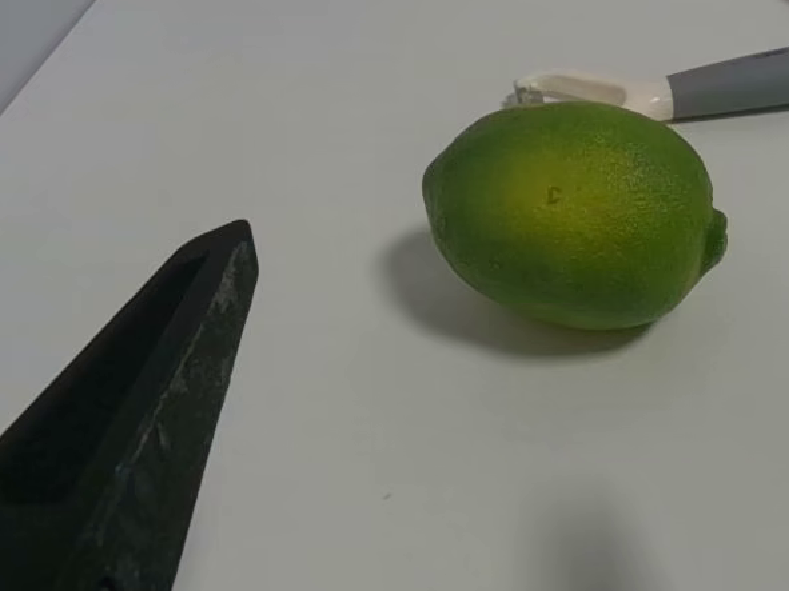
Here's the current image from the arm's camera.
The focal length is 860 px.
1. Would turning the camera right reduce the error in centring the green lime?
yes
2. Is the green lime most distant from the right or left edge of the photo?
left
